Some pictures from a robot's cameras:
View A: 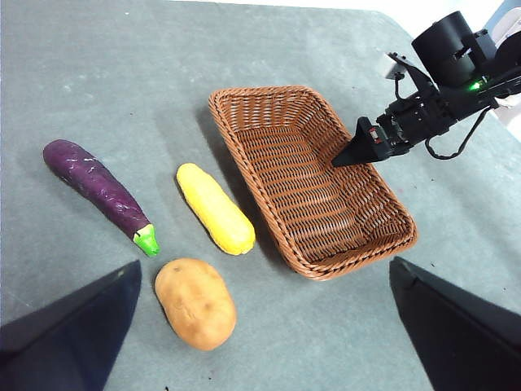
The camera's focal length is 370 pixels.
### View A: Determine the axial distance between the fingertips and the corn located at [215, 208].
10.8 inches

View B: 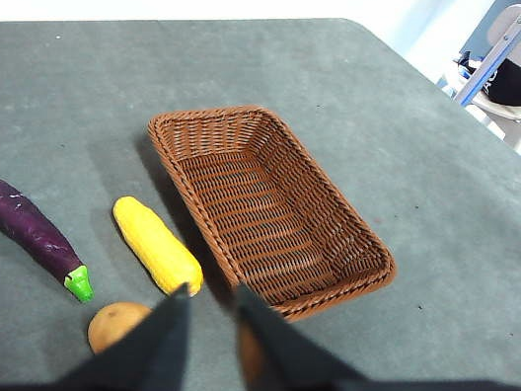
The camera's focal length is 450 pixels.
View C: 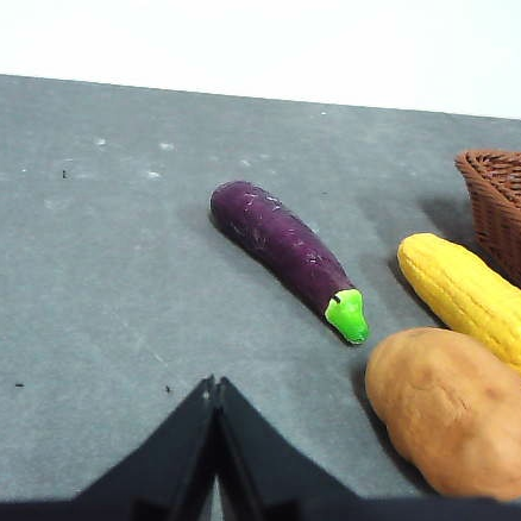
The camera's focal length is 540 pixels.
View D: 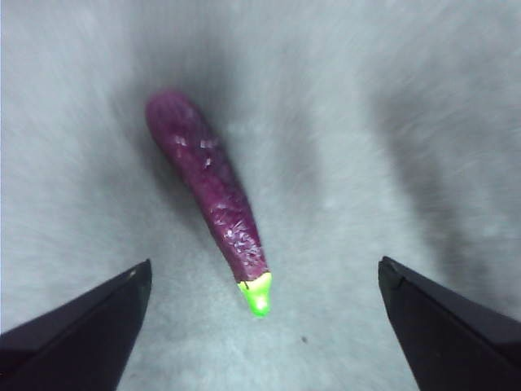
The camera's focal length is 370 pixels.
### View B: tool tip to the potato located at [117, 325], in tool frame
3.0 inches to the left, 5.8 inches down and 7.6 inches forward

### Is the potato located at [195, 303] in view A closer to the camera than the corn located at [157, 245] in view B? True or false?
true

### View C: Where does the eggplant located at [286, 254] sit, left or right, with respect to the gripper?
right

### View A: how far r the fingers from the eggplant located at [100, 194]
12.2 inches

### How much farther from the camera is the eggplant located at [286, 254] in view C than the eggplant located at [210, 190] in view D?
4.1 inches

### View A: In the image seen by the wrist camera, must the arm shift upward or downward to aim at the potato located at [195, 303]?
down

